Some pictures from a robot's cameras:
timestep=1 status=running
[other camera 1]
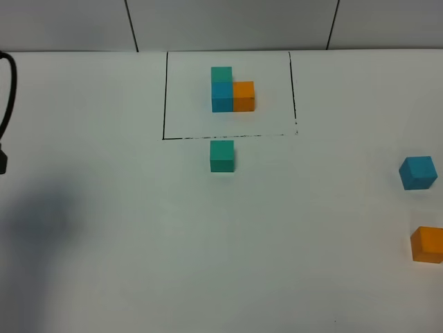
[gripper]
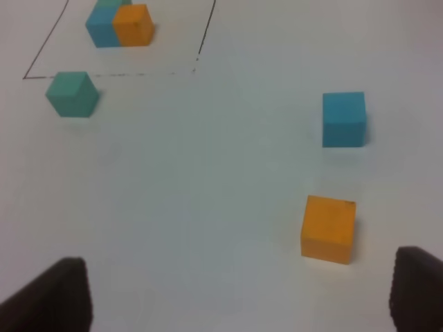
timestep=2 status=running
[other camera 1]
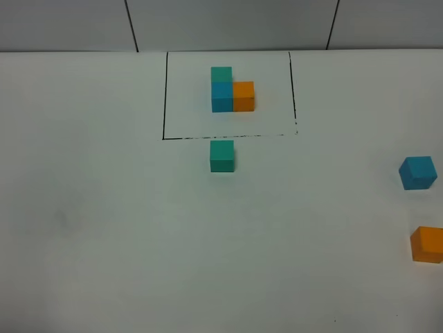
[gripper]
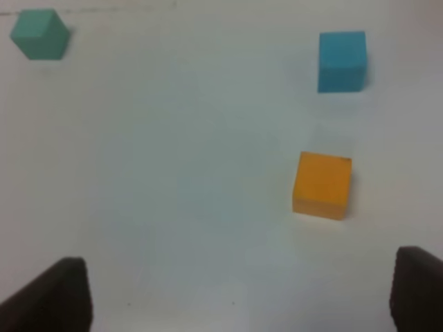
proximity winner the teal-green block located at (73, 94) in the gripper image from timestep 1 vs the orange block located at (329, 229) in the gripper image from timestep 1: The orange block
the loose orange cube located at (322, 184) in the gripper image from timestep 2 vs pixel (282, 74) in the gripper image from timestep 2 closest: The loose orange cube located at (322, 184) in the gripper image from timestep 2
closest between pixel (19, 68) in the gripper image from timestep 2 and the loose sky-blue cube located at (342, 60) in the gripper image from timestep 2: The loose sky-blue cube located at (342, 60) in the gripper image from timestep 2
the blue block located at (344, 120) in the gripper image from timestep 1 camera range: 40.6 cm
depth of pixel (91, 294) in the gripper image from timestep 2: 35.0 cm
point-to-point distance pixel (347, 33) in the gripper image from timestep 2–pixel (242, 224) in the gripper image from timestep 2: 19.5 cm
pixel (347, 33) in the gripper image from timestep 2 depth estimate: 37.7 cm
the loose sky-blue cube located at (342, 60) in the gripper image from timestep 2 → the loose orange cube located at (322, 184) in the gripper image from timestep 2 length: 11.8 cm
